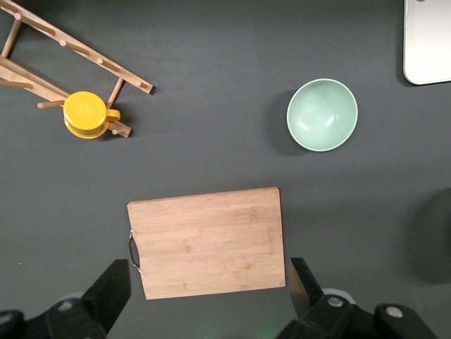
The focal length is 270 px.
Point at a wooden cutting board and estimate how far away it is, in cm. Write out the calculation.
Location: (215, 243)
Edge pixels: (138, 251), (282, 236)
Size in pixels = sqrt((282 - 138)**2 + (251 - 236)**2) = 145 px
True size ~ 32.4 cm
Depth = focal length * true size / size in pixels = 270 * 32.4 / 145 = 60.3 cm
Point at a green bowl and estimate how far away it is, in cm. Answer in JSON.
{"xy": [321, 114], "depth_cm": 55.6}
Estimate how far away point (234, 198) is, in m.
0.588
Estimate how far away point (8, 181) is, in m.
0.591
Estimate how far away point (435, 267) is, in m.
0.639
